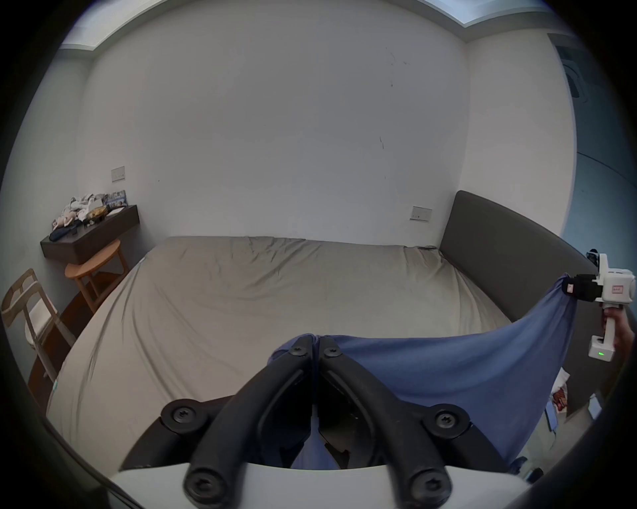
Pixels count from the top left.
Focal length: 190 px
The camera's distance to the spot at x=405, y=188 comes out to 107 centimeters.
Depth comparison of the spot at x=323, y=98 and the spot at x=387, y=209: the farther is the spot at x=387, y=209.
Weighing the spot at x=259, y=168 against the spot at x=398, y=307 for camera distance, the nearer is the spot at x=398, y=307.
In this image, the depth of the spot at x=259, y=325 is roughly 57 centimeters.
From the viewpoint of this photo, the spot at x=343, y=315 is 65 centimeters away.
